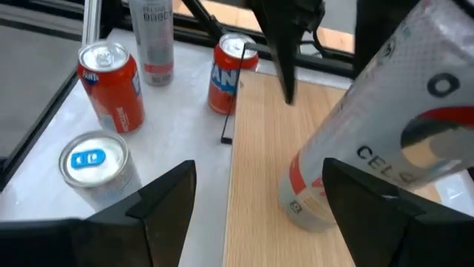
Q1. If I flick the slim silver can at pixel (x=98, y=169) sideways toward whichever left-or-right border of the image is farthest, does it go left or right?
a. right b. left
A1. a.

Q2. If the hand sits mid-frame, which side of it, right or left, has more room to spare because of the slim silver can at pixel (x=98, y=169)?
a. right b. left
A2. a.

